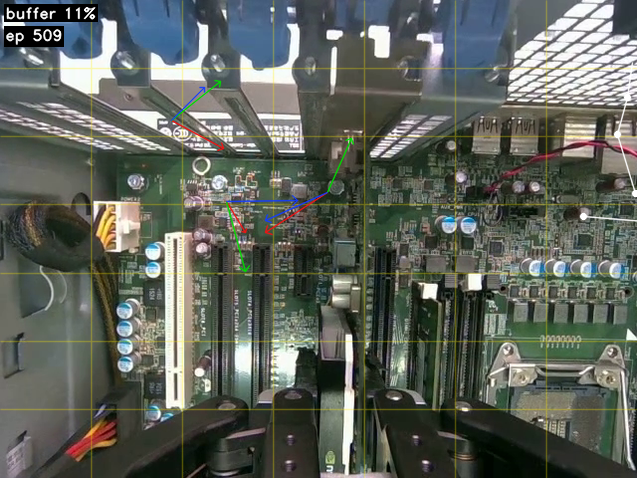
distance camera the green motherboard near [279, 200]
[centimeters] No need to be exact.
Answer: 20
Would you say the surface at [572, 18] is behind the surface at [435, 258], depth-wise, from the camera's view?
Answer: no
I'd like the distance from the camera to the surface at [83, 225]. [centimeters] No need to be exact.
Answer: 16
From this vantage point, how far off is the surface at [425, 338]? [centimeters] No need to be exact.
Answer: 19
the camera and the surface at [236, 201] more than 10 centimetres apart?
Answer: yes
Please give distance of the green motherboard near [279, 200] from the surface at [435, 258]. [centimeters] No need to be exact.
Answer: 8
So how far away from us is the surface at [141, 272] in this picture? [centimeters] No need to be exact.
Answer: 20
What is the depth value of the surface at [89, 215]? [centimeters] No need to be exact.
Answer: 19
